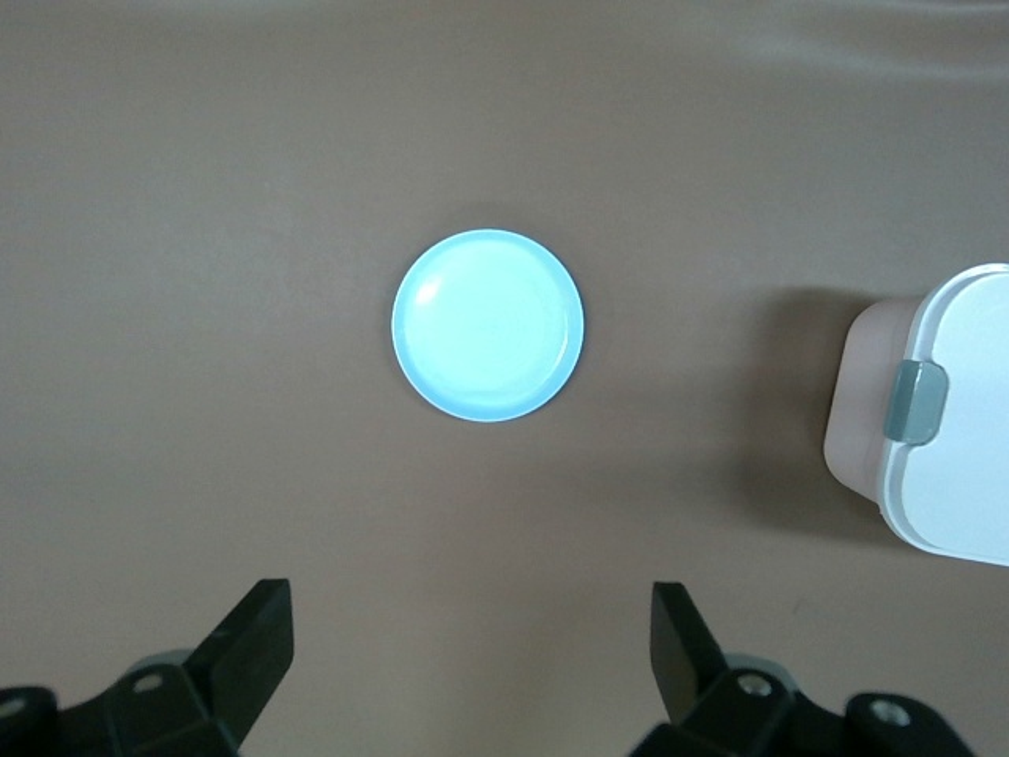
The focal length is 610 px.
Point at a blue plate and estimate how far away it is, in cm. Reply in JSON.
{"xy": [489, 319], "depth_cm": 60.5}
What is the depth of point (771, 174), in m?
0.61
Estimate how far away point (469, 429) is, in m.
0.62
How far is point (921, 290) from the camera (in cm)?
62.7
